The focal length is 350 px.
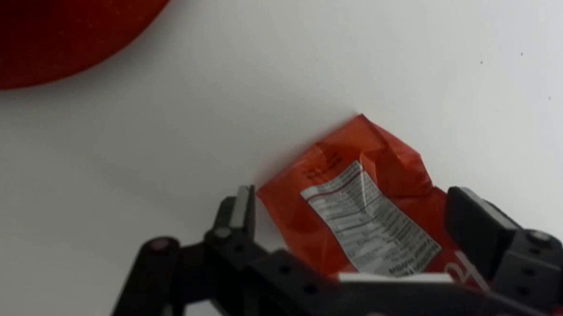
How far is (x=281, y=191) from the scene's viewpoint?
0.241m

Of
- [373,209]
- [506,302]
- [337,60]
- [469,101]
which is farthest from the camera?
[469,101]

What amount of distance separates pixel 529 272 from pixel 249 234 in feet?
0.280

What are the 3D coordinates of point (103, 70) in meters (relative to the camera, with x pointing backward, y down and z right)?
(-0.219, -0.055, -0.111)

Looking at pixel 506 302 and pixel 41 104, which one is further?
pixel 41 104

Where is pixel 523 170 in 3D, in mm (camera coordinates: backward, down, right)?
(-309, 11, 216)

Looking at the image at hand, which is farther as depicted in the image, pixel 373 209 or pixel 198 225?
pixel 198 225

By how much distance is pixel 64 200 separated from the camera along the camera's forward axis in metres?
0.249

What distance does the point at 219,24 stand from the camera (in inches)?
8.68

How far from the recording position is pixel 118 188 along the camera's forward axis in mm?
252

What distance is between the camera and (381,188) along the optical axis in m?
0.218

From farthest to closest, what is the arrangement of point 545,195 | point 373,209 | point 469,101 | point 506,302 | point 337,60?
point 545,195
point 469,101
point 337,60
point 373,209
point 506,302

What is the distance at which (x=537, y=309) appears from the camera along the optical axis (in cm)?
7.9

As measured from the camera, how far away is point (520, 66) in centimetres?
26.9

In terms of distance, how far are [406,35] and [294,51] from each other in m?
0.080

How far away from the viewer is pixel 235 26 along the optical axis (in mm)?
223

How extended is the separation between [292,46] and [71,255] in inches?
9.02

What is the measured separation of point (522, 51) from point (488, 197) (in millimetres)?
127

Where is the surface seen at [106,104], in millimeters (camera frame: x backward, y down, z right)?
(-228, -35, -114)

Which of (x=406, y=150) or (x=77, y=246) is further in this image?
(x=77, y=246)

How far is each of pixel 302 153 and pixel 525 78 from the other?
188 mm

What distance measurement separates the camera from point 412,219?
0.201 m

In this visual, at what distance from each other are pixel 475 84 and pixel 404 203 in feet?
0.420
